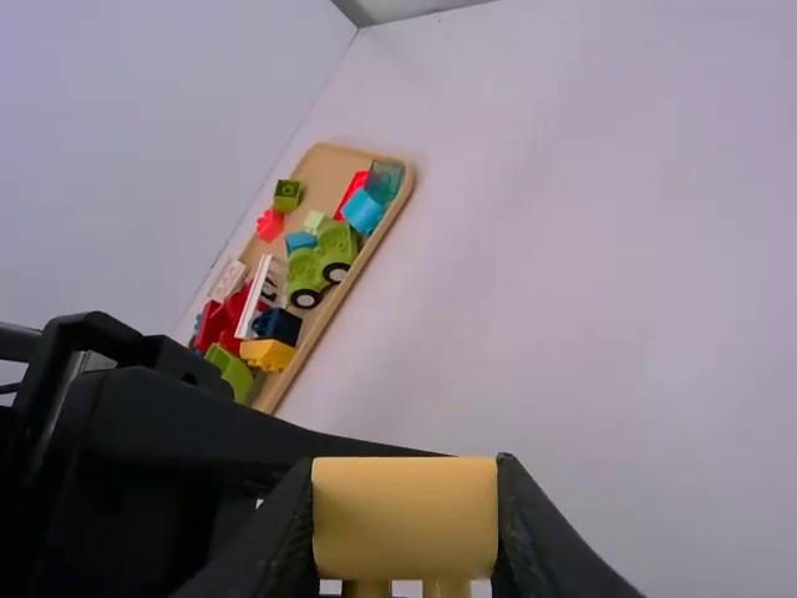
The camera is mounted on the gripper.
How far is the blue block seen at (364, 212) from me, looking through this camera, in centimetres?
Around 46.0 centimetres.

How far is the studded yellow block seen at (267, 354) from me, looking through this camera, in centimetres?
Around 45.7 centimetres.

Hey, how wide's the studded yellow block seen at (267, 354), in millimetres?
I'd estimate 30 millimetres.

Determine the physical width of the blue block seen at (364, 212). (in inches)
1.4 inches

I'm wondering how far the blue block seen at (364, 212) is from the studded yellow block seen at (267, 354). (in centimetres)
Roughly 16.1 centimetres in a straight line.

